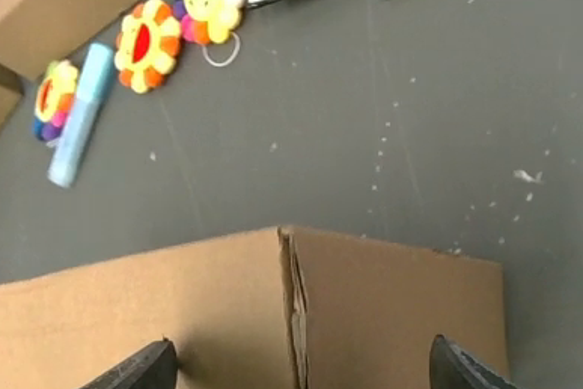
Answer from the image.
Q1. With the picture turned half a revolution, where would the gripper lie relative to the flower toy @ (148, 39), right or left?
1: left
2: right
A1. 1

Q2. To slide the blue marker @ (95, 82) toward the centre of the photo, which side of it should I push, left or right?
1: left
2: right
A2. 1

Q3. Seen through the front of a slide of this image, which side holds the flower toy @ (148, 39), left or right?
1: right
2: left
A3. 2

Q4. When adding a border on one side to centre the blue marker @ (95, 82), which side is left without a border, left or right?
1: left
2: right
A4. 2

